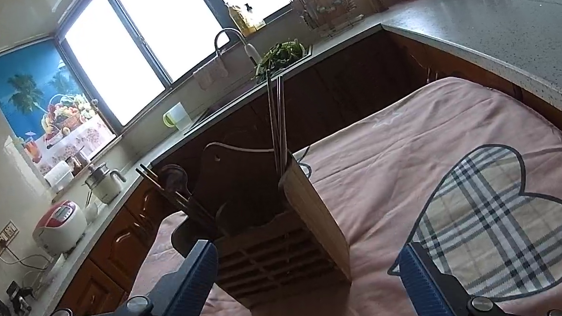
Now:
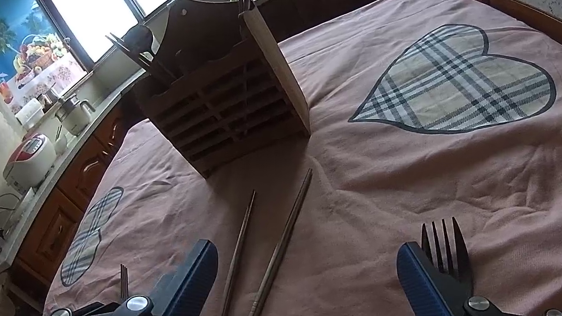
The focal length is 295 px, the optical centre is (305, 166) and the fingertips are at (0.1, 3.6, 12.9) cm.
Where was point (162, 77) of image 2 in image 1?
[201, 220]
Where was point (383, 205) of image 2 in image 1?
out of view
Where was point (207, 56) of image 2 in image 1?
[245, 203]
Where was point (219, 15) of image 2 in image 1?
[254, 164]
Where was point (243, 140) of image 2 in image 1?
[287, 286]
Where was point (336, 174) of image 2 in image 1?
out of view
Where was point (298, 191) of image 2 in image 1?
out of view
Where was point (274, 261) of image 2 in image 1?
out of view
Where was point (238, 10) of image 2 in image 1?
[276, 169]
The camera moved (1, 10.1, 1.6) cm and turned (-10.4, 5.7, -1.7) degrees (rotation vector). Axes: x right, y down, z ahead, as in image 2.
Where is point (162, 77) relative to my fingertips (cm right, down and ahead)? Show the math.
Match in image 1: (201, 220)
Lens distortion: too large to triangulate
Estimated depth ≈ 29.0 cm
Right of the camera ≈ -16.0 cm
Down from the camera ≈ -9.9 cm
Offset = (right, down, depth) - fingertips = (-16.0, -9.9, 29.0) - (0.1, 3.6, 12.9) = (-16.1, -13.5, 16.1) cm
If I closed now, would that point be between the fingertips? no
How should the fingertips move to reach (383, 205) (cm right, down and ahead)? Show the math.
Match in image 1: out of view, so can't triangulate
Estimated depth ≈ 19.3 cm
Right of the camera ≈ 5.3 cm
Down from the camera ≈ 2.6 cm
Offset = (right, down, depth) - fingertips = (5.3, 2.6, 19.3) - (0.1, 3.6, 12.9) = (5.2, -1.0, 6.4) cm
If I closed now, would that point be between the fingertips? no
